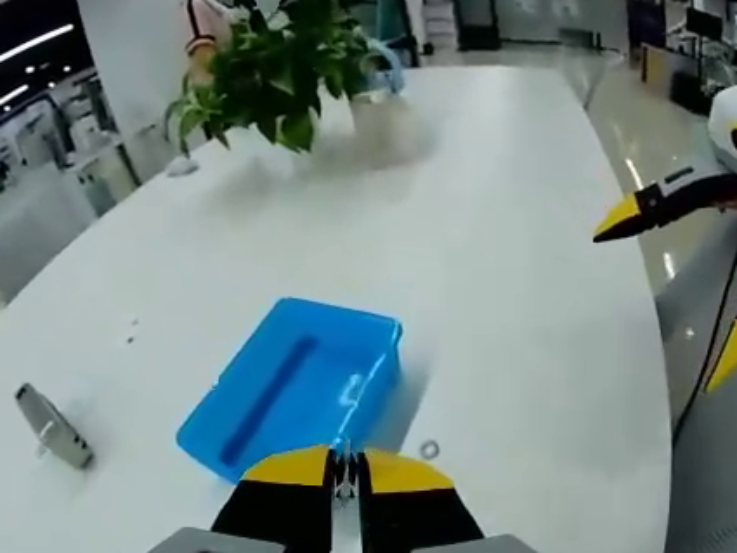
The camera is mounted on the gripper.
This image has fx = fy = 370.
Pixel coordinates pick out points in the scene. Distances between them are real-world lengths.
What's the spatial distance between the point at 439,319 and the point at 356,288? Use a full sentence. The actual distance between the point at 439,319 and the point at 356,288 is close to 0.10 meters.
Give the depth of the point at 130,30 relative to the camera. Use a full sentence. As far as I can tell, the point at 130,30 is 2.10 meters from the camera.
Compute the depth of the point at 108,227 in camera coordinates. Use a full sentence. Measured from the camera, the point at 108,227 is 0.72 meters away.
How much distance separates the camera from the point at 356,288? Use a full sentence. The point at 356,288 is at a depth of 0.41 meters.
